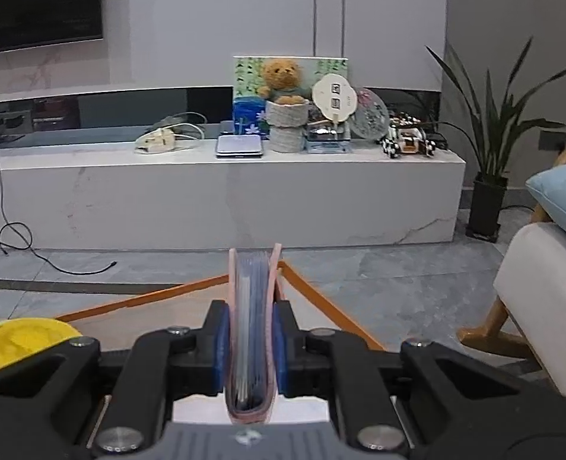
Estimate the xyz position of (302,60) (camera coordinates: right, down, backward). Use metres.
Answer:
(0.071, -0.577, -1.444)

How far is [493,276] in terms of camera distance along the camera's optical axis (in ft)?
4.414

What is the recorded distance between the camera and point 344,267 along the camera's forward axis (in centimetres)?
140.1

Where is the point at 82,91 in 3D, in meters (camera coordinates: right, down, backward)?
(-0.723, -0.499, -1.437)

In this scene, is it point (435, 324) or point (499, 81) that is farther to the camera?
point (499, 81)

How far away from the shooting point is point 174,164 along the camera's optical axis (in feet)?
4.357

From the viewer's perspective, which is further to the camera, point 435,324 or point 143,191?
point 143,191

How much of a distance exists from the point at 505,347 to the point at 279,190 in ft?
2.687

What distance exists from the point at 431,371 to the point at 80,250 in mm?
1527

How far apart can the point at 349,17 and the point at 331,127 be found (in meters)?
0.403

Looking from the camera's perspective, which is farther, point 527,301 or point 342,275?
point 342,275

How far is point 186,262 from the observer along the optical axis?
140.5cm

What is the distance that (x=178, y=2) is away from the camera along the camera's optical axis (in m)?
1.333

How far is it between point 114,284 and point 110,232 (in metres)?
0.213

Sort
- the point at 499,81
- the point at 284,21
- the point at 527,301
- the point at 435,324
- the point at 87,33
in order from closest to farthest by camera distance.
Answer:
the point at 527,301, the point at 435,324, the point at 87,33, the point at 284,21, the point at 499,81

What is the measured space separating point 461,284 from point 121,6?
145.0 cm

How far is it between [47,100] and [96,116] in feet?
0.690

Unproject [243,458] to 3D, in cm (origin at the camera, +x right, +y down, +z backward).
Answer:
(-0.5, 2.9, -5.1)

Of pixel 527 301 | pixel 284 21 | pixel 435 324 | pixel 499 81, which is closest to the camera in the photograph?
pixel 527 301

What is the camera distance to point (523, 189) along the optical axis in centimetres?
178.7

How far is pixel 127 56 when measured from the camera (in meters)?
1.399

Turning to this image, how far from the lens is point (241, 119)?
152.6 cm

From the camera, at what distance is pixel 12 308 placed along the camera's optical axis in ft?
3.689
